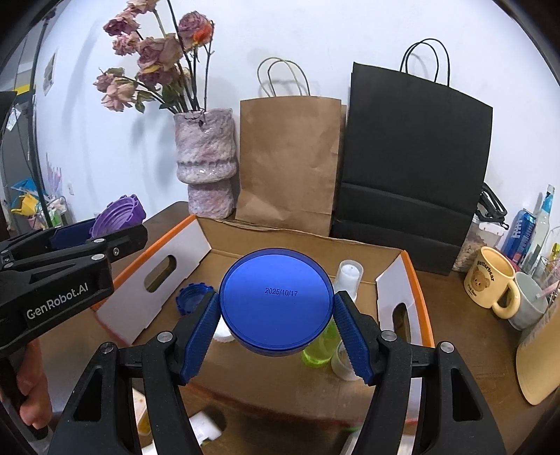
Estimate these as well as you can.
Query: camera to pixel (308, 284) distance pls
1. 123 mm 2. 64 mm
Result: 1.
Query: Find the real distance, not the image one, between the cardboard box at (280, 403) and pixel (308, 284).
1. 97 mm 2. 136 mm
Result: 2.
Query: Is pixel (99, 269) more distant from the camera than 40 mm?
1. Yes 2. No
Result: 1.
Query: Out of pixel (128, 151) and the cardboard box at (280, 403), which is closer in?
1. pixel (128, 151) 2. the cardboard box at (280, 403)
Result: 2.
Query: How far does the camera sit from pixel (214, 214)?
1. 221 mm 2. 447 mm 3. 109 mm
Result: 2.
